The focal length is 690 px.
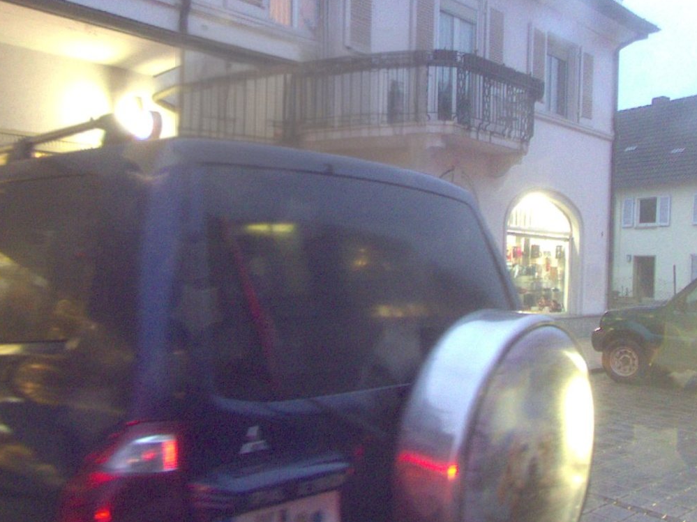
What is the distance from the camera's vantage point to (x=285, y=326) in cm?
272

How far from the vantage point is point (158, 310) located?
2207mm

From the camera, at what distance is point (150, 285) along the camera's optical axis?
7.45ft

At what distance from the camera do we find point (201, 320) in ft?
7.76

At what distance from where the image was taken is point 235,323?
7.63 feet

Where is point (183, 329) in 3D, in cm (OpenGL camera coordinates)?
(-55, -22, -225)

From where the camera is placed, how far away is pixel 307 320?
271 cm

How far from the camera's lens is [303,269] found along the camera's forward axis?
2621 mm

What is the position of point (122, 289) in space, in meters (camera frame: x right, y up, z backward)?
(-0.75, -0.09, -2.27)

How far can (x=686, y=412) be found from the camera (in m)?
7.93

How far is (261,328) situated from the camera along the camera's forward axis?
237cm
